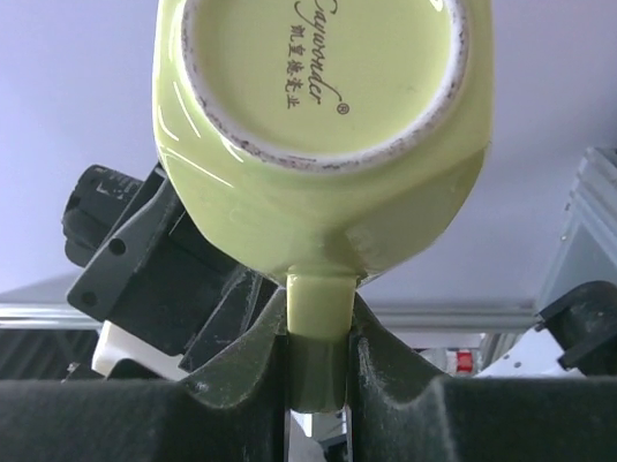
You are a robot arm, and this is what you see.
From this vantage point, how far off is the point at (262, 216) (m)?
That's 0.091 meters.
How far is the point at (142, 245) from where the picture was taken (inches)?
Approximately 8.3 inches.
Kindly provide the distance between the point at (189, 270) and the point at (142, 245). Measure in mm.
28 millimeters
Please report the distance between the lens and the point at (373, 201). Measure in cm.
Around 8.6 centimeters.
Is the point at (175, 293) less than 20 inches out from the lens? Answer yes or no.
yes
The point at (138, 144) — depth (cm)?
Looks like 58.1 centimeters.
